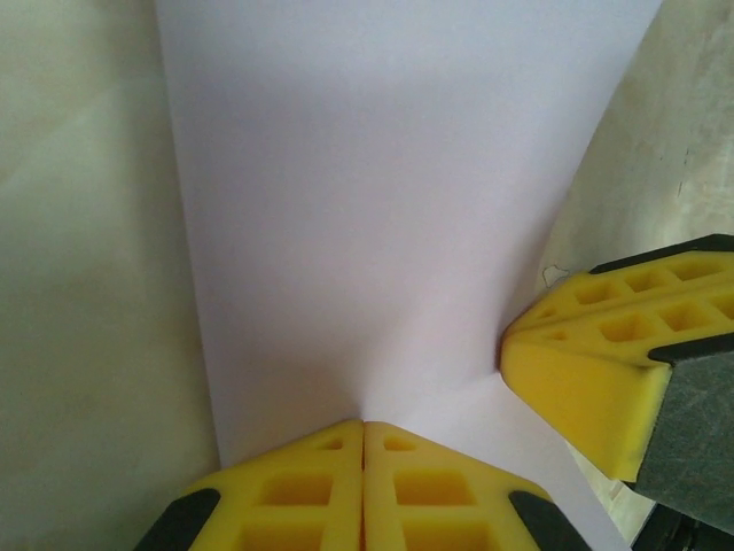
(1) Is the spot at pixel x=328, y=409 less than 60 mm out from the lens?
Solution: No
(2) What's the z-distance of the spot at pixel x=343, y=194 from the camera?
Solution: 79 mm
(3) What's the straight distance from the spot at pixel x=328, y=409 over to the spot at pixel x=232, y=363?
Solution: 24 mm
